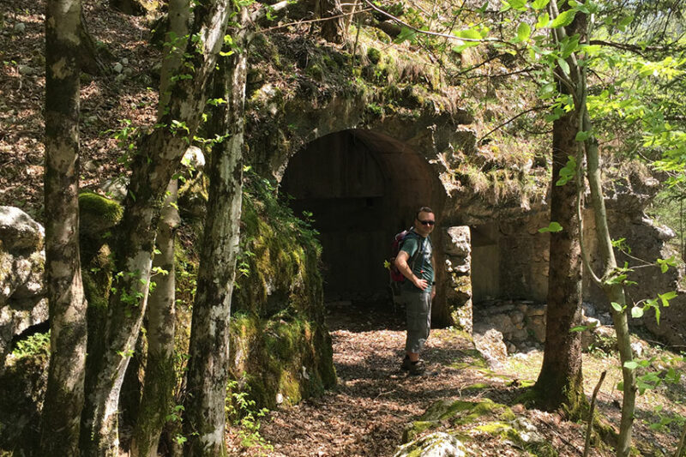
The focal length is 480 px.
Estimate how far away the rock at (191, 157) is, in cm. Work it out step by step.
Opposite edges: (180, 161), (205, 161)
Physical size ≈ 20.5 cm
Apparent size = 205 − 180 = 25 px
Distance = focal length × physical size ÷ apparent size = 480 × 20.5 ÷ 25 = 393.6 cm
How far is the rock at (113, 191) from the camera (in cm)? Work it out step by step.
Opposite edges: (98, 190), (127, 190)
Physical size ≈ 20.3 cm
Apparent size = 127 − 98 = 29 px
Distance = focal length × physical size ÷ apparent size = 480 × 20.3 ÷ 29 = 336.0 cm
